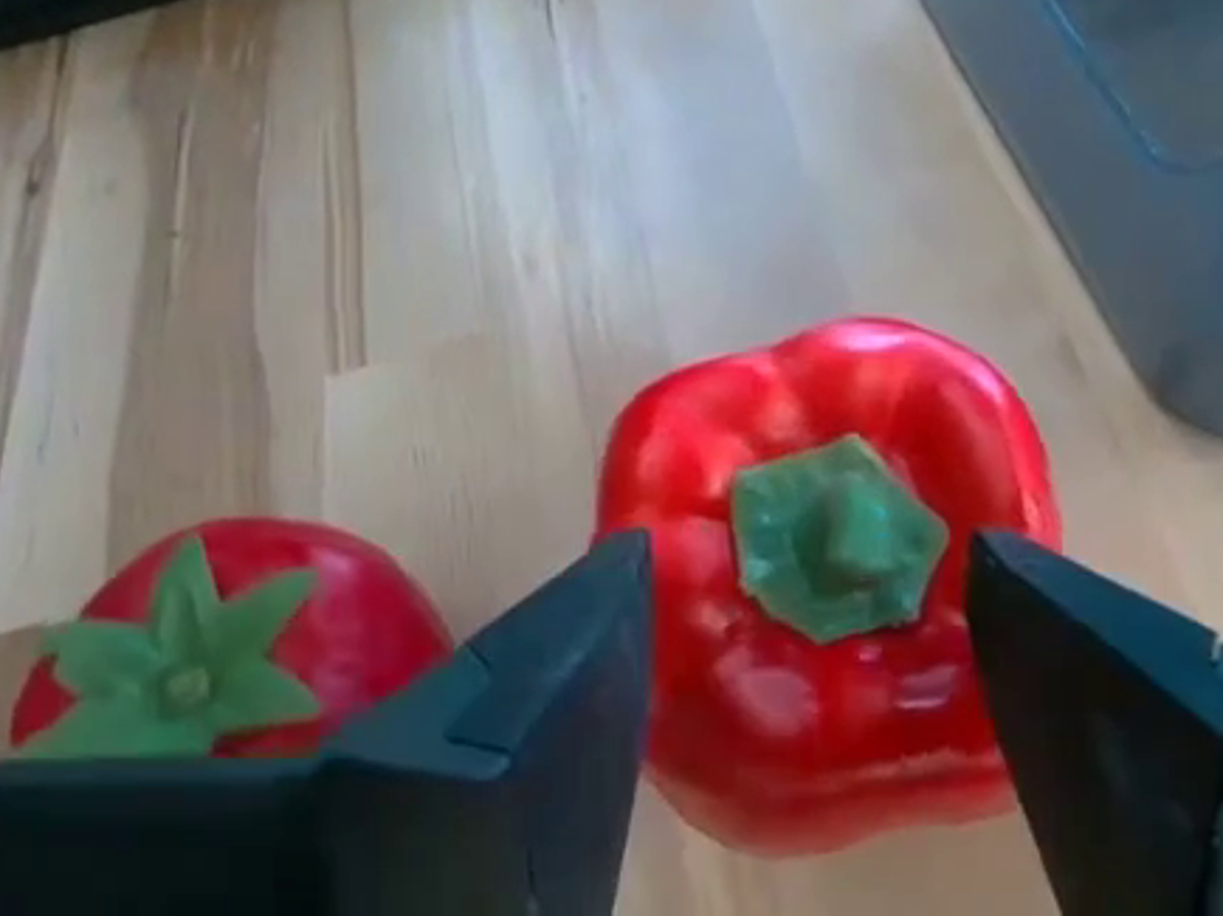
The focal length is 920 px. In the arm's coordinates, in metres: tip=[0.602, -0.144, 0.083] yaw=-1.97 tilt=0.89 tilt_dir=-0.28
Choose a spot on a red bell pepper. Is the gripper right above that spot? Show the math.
Red bell pepper: pixel (829, 579)
Going straight down, the gripper lands at: (830, 577)
Error right in the image ≈ 0.000 m
Error up in the image ≈ 0.000 m
Image right, in the arm's axes = (cos(yaw), sin(yaw)) = (cos(-1.97), sin(-1.97)) = (-0.389, -0.921)
Image up, in the arm's axes = (-sin(yaw), cos(yaw)) = (0.921, -0.389)
Move = error right × image right + error up × image up = 0.000 × (-0.389, -0.921) + 0.000 × (0.921, -0.389) = (0.000, 0.000) m
Goal = tip + move = (0.602, -0.144) + (0.000, 0.000) = (0.602, -0.144) m
Length of the move = √(0.000² + 0.000²) = 0.000 m
Lined up (within 0.02 m)? 0.000 < 0.02, so yes
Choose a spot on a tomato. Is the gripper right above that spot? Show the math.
Tomato: pixel (204, 641)
Going straight down, the gripper lands at: (830, 577)
Error right in the image ≈ -0.095 m
Error up in the image ≈ 0.000 m
Image right, in the arm's axes = (cos(yaw), sin(yaw)) = (cos(-1.97), sin(-1.97)) = (-0.389, -0.921)
Image up, in the arm's axes = (-sin(yaw), cos(yaw)) = (0.921, -0.389)
Move = error right × image right + error up × image up = -0.095 × (-0.389, -0.921) + 0.000 × (0.921, -0.389) = (0.037, 0.087) m
Goal = tip + move = (0.602, -0.144) + (0.037, 0.087) = (0.639, -0.057) m
Length of the move = √(0.037² + 0.087²) = 0.095 m
Lined up (within 0.02 m)? 0.095 ≥ 0.02, so no
